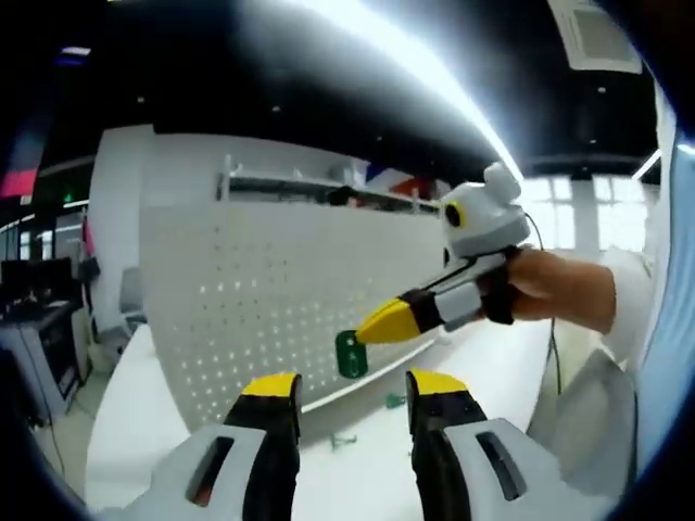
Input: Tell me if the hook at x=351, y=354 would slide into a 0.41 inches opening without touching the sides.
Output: no
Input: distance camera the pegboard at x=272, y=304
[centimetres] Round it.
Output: Roughly 33 centimetres.
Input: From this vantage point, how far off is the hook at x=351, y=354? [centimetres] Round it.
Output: It's roughly 16 centimetres from the lens.
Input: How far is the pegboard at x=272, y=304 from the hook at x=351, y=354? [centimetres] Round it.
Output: About 21 centimetres apart.
